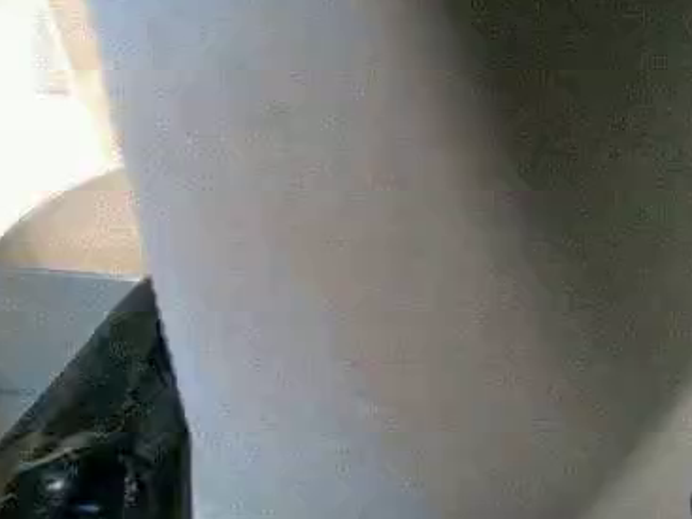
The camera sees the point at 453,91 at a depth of 42 millimetres.
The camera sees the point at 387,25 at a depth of 41 millimetres.
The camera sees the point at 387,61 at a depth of 42 millimetres.
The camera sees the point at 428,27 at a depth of 40 millimetres.
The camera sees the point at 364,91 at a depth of 43 millimetres.
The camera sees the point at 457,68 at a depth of 42 millimetres.
